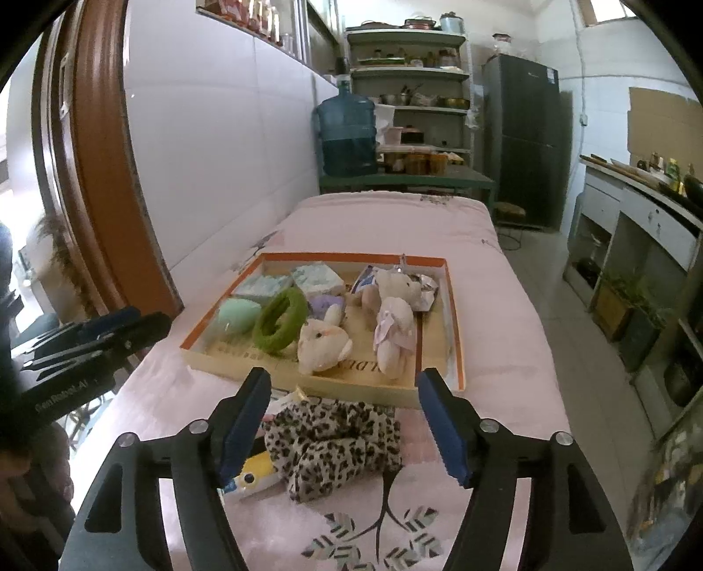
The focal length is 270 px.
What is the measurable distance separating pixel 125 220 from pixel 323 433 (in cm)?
34.8

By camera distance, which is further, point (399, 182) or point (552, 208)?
point (552, 208)

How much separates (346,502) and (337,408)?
0.254 feet

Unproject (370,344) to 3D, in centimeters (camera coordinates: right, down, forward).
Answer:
(2.6, 4.8, 29.0)

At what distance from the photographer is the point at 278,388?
9.80 inches

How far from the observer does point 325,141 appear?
3.573 ft

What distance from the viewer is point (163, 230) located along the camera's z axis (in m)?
0.331

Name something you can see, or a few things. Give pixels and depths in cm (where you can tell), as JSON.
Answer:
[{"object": "plush bear", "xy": [395, 333], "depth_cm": 23.0}, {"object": "shallow cardboard box", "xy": [317, 377]}, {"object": "green knitted ring", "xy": [281, 320]}, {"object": "pink bed", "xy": [395, 229], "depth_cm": 56.5}, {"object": "white plush rabbit", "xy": [323, 345], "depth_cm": 25.0}]

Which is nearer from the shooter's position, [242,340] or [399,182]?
[242,340]

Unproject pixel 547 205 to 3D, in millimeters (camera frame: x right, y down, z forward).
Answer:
(1736, -821, 1757)

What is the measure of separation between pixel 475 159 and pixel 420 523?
8.099ft

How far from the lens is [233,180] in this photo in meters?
0.506

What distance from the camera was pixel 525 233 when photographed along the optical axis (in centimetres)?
183.7

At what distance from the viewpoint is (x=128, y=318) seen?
0.534 feet

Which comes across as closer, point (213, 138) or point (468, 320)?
point (468, 320)

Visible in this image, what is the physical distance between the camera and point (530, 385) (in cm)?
22.6

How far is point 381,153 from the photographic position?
1.122 metres

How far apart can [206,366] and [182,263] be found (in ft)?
0.681
